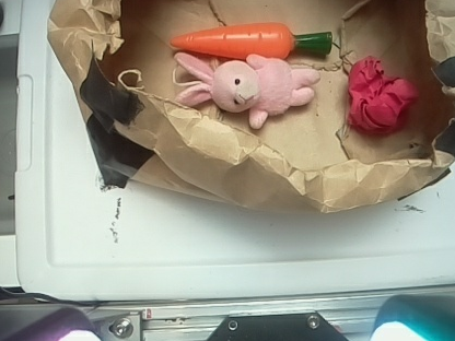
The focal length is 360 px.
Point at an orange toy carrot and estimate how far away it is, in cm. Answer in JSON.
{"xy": [238, 39], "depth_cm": 29.1}
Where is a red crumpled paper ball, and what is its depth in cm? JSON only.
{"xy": [377, 95], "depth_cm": 27.3}
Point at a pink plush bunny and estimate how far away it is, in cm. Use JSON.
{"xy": [246, 84], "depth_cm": 28.0}
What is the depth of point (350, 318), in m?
0.303
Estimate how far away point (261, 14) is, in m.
0.318
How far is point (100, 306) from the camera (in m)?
0.319
